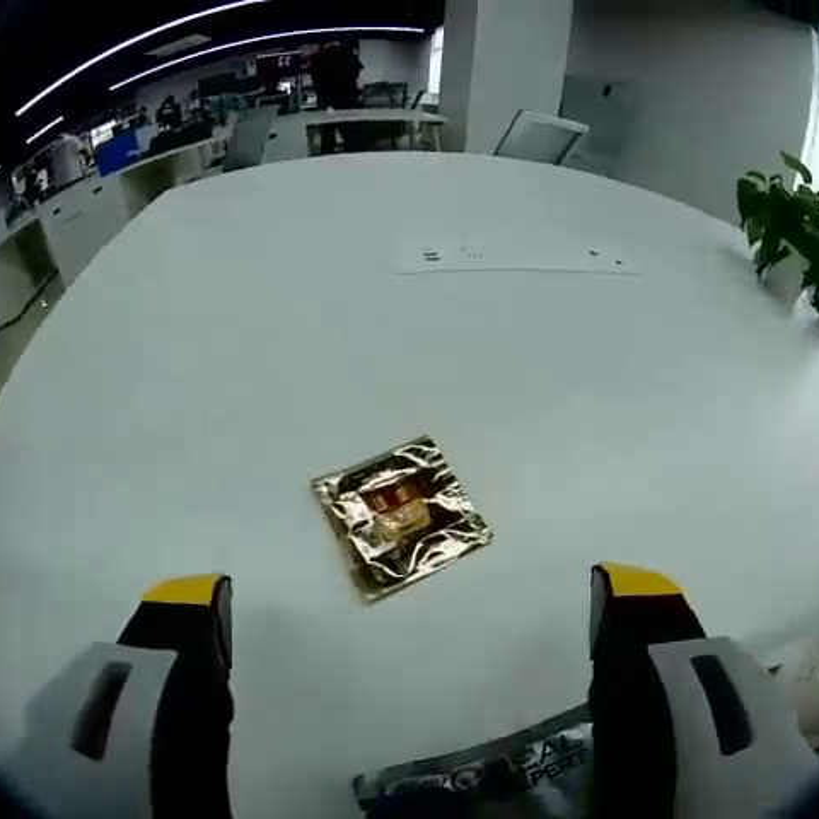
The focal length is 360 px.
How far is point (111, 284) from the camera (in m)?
0.30
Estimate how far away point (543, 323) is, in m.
0.26
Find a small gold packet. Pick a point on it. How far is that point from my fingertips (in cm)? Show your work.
Where the fingertips would meet: at (403, 546), depth ≈ 12.4 cm
Small gold packet: at (405, 519), depth ≈ 15.8 cm
Ahead = object depth - fingertip depth = 15.8 - 12.4 = 3.4 cm
Right of the fingertips ≈ 0.0 cm
Down from the fingertips ≈ 0.0 cm
Straight-line distance = sqrt(ahead^2 + right^2 + down^2) = sqrt(3.4^2 + 0.0^2 + 0.0^2) = 3.4 cm
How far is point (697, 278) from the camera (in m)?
0.37
